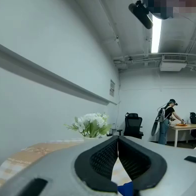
Depth to the person near (168, 118), please. In feet, please. A rough figure will do.
Approximately 5 ft
What is the true 3D distance from the person near (168, 118) to the spot at pixel (111, 97), in feet? A rough figure will do.
Approximately 6 ft
Give the depth of the spot at pixel (174, 85) relative to the camera. In feet, please. A rough figure will do.
Approximately 6 ft
Distance of the spot at pixel (76, 35) from the lens, in feet? A rough figure will do.
Approximately 4 ft
What distance is the spot at pixel (67, 106) from the camera at, in feet? A rough figure will do.
Approximately 4 ft
Can you tell me whether the spot at pixel (111, 97) or the spot at pixel (85, 94) is closer to the camera?
The spot at pixel (85, 94)
